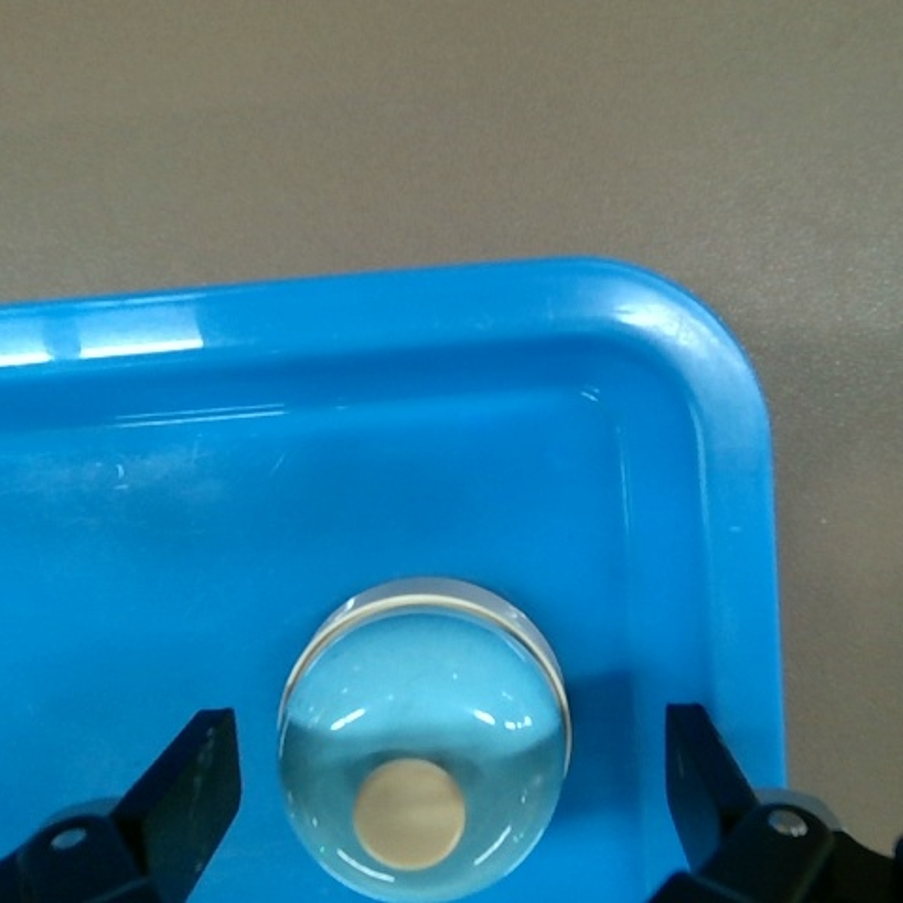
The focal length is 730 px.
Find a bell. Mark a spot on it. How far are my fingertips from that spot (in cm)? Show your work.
Where the fingertips would meet: at (451, 719), depth: about 16.4 cm
Bell: at (424, 736), depth: about 13.4 cm
Forward = object depth - fingertip depth = 13.4 - 16.4 = -3.0 cm
Right of the fingertips: about -0.3 cm
Down from the fingertips: about -0.8 cm
Distance = sqrt(forward^2 + right^2 + down^2) = sqrt((-3.0)^2 + (-0.3)^2 + (-0.8)^2) = 3.1 cm
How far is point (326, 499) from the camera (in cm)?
16.5
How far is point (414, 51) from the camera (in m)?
0.161
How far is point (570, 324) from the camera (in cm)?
13.2
